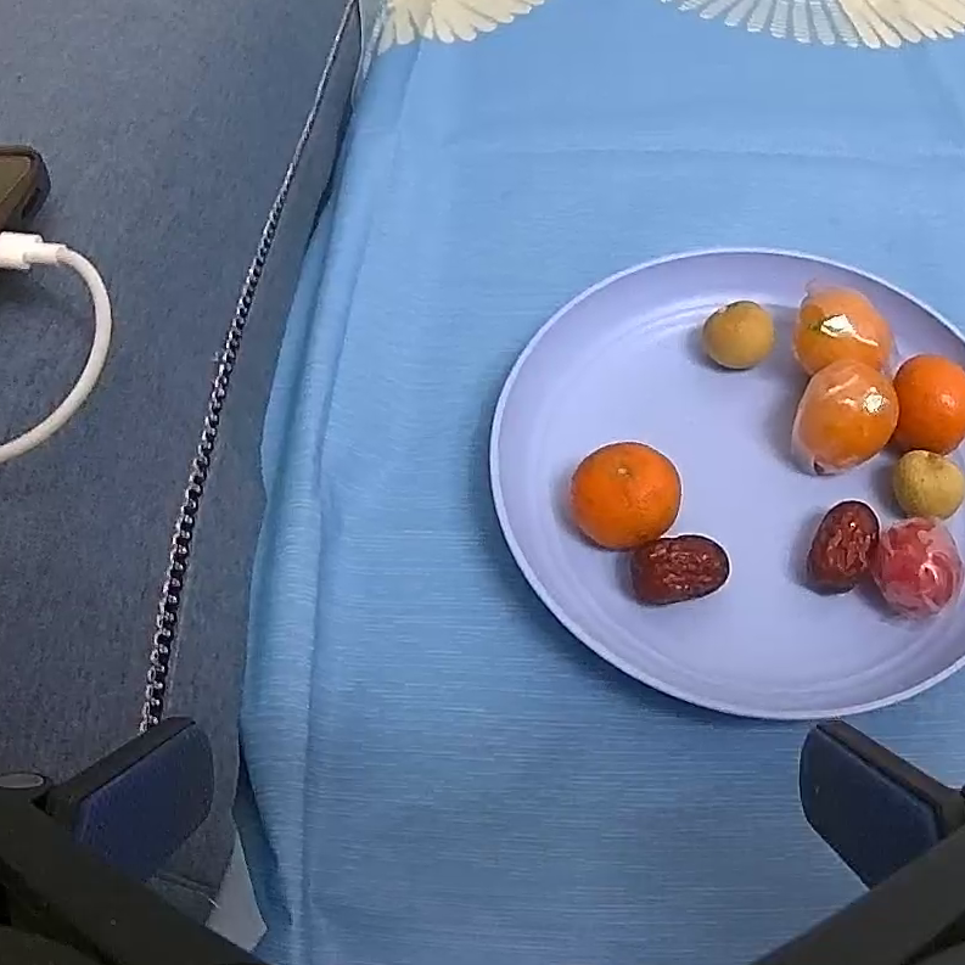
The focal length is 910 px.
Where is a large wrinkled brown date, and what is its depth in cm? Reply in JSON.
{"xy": [677, 566], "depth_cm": 28.8}
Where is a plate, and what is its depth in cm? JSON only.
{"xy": [616, 368], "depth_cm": 34.6}
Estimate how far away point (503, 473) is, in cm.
31.1
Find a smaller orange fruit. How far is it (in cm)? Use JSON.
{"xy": [846, 418], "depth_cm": 29.6}
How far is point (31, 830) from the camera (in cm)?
8.0
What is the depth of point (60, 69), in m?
0.276
